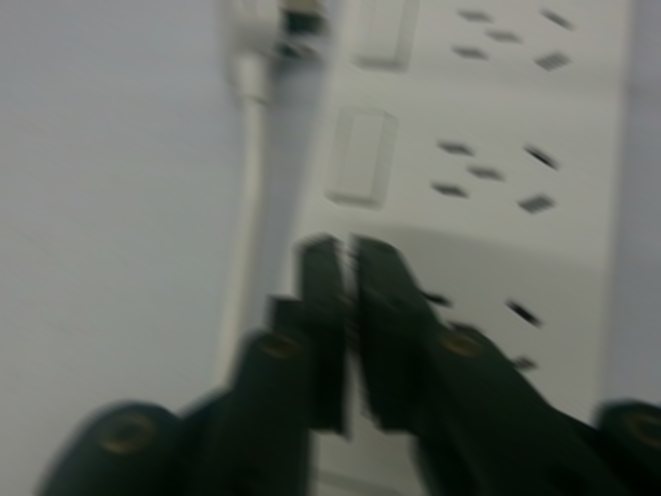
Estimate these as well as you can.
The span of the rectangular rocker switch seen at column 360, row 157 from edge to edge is 0.014 m.
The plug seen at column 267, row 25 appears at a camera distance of 0.143 m.
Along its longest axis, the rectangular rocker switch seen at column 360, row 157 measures 0.029 m.
